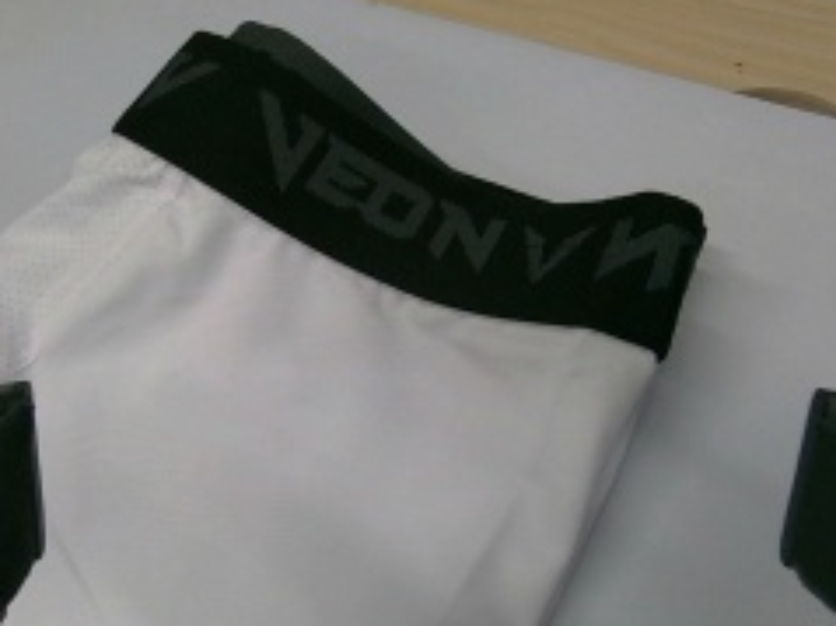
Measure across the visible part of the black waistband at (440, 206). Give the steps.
Real size ≈ 14.1 cm
Opposite edges: (144, 92), (679, 298)
Apparent size = √((679 - 144)² + (298 - 92)²) = 573 px
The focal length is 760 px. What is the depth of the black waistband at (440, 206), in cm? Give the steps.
Depth = focal length · real size / apparent size = 760 · 14.1 / 573 = 18.7 cm
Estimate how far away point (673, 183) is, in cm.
20.9
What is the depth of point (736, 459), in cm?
15.8
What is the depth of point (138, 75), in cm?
29.5
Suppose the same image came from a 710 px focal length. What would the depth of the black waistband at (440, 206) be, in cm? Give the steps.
Depth = focal length · real size / apparent size = 710 · 14.1 / 573 = 17.5 cm
